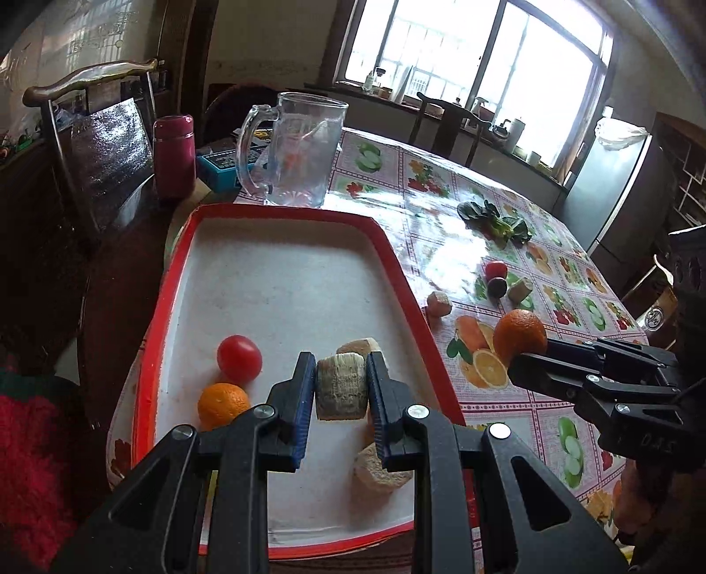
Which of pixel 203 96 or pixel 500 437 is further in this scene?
pixel 203 96

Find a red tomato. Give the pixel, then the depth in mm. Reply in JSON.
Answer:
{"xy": [240, 358], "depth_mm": 158}

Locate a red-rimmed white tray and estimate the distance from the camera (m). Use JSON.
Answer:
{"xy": [282, 217], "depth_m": 0.291}

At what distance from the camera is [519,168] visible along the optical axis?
1.381 meters

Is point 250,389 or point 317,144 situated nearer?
point 250,389

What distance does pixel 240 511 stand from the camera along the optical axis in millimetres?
41

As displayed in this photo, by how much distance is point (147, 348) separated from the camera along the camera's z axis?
13.8cm

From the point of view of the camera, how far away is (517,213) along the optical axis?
0.525 metres

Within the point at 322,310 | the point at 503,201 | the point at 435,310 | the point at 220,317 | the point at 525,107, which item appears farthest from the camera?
the point at 525,107

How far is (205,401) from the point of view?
5.21 inches

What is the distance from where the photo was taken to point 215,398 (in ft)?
0.441

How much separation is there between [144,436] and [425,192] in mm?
512

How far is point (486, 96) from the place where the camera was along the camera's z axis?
48.53 inches

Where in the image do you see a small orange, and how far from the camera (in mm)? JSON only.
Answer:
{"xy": [223, 404], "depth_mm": 133}

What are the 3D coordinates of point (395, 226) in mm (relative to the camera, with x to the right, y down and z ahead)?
(78, -90, 372)

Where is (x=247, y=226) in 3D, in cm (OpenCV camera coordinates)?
(-10.0, -6.9, 27.9)

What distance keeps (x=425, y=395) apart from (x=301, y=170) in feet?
0.867

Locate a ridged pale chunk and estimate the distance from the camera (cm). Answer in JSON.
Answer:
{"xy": [341, 387], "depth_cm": 10.5}

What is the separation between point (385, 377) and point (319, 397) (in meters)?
0.029

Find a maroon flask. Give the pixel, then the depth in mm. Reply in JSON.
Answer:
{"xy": [175, 154], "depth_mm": 308}

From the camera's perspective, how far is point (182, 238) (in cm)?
21.5

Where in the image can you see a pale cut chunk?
(379, 467)

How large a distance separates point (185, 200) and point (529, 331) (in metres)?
0.451
